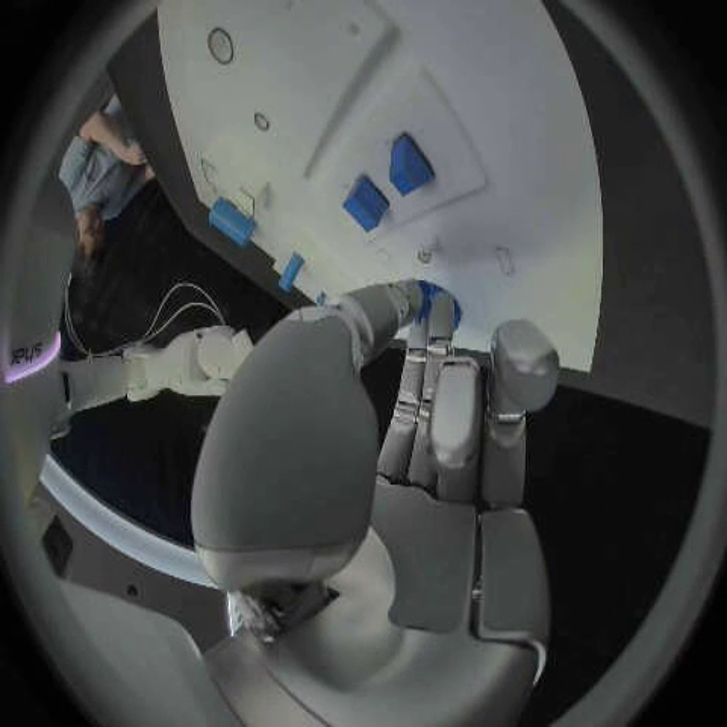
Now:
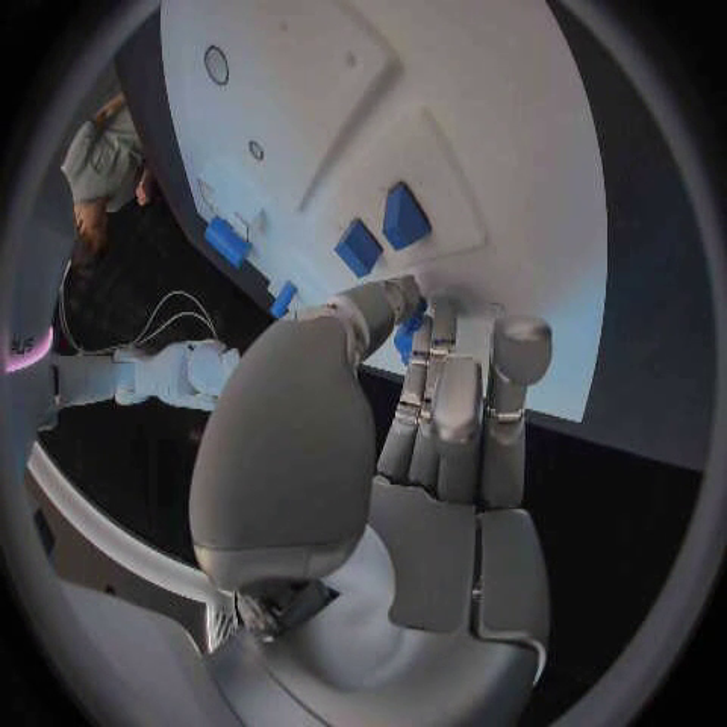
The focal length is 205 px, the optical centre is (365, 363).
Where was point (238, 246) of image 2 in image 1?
[242, 226]
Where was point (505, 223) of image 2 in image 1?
[502, 165]
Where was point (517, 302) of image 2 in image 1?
[520, 243]
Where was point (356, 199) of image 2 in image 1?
[362, 156]
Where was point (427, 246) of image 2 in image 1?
[432, 191]
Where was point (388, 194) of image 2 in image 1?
[393, 146]
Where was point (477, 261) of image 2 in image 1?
[479, 205]
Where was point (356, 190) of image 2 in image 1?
[361, 147]
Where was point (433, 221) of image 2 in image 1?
[436, 167]
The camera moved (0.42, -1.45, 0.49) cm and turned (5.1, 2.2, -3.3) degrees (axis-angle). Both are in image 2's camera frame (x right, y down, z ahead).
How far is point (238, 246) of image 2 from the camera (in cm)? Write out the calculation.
In image 1: (242, 226)
Lens distortion: too large to triangulate
Depth ≈ 21.8 cm
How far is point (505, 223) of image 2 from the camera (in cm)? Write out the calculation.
In image 1: (502, 165)
Lens distortion: too large to triangulate
Depth ≈ 6.7 cm
